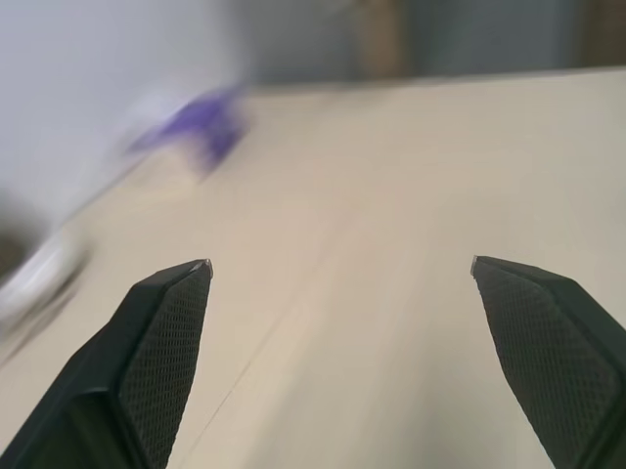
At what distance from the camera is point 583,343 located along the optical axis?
0.06 meters

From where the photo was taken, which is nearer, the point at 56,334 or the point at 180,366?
the point at 180,366

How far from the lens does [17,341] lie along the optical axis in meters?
0.36

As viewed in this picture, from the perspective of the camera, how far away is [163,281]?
3.01 inches

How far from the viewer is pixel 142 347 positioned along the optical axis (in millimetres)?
62

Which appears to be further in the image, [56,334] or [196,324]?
[56,334]

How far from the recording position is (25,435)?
5.4cm

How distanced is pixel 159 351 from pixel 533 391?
72 mm

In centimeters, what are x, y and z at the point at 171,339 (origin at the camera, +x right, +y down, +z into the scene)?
(-2.7, 2.0, 7.3)

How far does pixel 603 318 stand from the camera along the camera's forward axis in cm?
6.5

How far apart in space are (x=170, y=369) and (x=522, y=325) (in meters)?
0.07

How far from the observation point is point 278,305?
309 millimetres

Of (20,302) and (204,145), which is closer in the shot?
(20,302)

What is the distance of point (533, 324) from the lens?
0.07m

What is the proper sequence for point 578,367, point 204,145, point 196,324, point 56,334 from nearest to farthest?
point 578,367
point 196,324
point 56,334
point 204,145

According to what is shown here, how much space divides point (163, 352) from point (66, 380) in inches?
0.62

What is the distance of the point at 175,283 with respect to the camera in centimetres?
7.9

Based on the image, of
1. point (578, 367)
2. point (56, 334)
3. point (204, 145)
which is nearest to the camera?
point (578, 367)

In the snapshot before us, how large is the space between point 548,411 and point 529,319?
0.02m

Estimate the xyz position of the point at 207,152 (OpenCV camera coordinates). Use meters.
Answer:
(-0.136, -0.108, 0.497)

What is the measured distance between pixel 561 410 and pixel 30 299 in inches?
17.43

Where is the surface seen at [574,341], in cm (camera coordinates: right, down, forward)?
(4.4, 1.8, 6.4)

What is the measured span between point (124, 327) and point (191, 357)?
23 millimetres
